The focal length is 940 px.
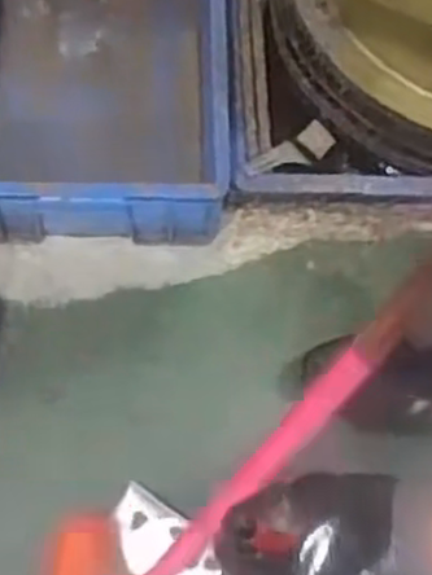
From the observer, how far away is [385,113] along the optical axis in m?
1.200

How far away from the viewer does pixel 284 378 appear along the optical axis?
1205 mm

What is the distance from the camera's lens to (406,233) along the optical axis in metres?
1.299

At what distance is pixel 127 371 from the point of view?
1177 millimetres

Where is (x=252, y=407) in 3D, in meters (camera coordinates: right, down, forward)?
(0.043, 0.148, 1.201)

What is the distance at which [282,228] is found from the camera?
1.290 meters

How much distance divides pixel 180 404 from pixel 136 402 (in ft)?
0.182

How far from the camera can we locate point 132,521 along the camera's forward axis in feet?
3.752

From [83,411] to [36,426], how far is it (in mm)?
60

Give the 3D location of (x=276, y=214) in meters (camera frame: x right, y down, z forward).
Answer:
(0.081, -0.101, 1.296)

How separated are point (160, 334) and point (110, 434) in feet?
0.455

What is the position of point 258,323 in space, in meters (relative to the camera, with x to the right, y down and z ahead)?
(0.053, 0.044, 1.231)

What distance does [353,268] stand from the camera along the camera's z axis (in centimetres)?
126.9

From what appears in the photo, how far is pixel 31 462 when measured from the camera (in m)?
1.147

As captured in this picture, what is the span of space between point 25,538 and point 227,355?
1.083ft

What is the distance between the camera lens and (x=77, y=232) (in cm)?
125.4
